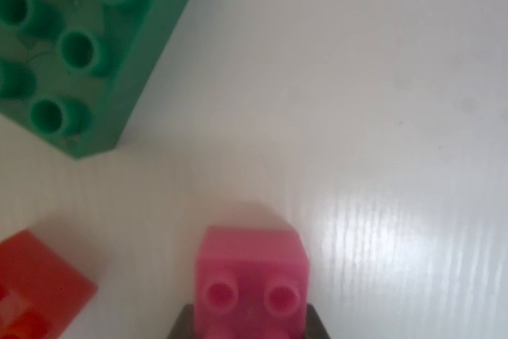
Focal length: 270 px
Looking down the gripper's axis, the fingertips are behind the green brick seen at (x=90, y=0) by one centimetre.
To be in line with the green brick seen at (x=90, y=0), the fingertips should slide four centimetres left.
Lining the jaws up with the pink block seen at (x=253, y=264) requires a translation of zero centimetres right and three centimetres up.
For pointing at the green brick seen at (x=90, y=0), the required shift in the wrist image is up.
